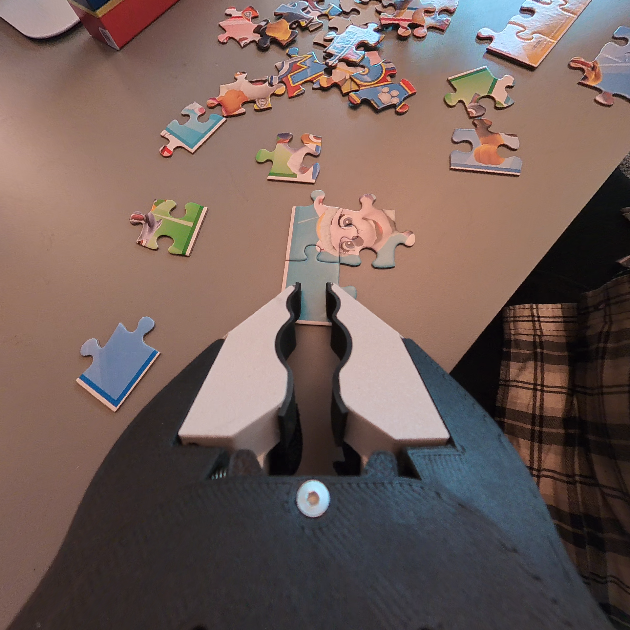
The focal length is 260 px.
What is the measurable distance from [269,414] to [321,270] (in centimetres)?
10.6

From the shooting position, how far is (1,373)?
6.07 inches

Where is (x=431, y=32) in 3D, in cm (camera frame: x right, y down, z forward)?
(9.1, -22.0, 20.6)

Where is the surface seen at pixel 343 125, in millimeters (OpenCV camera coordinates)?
(20, -135, 188)

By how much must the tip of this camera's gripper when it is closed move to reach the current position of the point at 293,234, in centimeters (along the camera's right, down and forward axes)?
(-1.4, -3.5, 1.5)

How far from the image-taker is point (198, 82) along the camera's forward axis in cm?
20.8

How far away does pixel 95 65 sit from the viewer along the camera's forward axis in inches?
8.73

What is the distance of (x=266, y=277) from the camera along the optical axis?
0.527 ft

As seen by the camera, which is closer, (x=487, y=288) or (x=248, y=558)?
(x=248, y=558)

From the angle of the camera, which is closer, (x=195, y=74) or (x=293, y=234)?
(x=293, y=234)

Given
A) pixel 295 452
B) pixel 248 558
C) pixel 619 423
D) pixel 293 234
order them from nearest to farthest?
1. pixel 248 558
2. pixel 295 452
3. pixel 293 234
4. pixel 619 423

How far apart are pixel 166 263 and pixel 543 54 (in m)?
0.303

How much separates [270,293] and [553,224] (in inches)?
6.84

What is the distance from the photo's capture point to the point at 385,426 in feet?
0.216

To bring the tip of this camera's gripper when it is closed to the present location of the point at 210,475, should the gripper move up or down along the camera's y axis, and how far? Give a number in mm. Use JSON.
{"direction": "down", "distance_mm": 50}

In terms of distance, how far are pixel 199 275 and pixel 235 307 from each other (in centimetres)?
3.3

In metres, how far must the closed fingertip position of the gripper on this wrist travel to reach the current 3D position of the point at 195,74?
0.209

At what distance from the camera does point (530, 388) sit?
0.245m

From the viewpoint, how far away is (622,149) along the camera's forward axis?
0.167 m

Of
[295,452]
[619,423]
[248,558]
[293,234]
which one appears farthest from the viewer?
[619,423]

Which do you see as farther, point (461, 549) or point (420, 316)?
point (420, 316)

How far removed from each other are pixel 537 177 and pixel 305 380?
192 mm

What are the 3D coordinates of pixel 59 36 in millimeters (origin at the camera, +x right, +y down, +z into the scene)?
(-227, -248, 235)

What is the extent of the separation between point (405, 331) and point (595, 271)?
0.267m

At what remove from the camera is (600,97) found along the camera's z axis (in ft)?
0.584

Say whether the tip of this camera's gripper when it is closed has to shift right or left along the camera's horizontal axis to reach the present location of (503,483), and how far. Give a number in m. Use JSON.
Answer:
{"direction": "right", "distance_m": 0.039}

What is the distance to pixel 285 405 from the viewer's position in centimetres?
7.1
